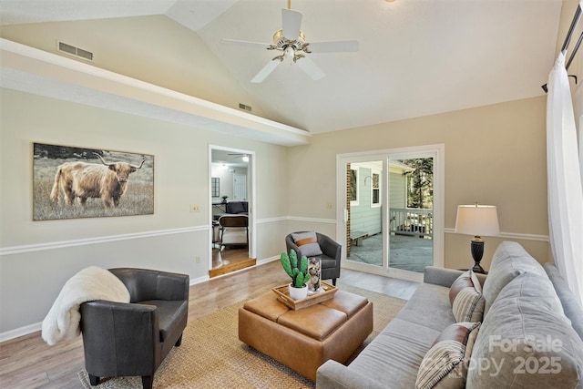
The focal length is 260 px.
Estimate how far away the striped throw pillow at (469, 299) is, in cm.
187.6
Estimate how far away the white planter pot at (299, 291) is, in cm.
232.8
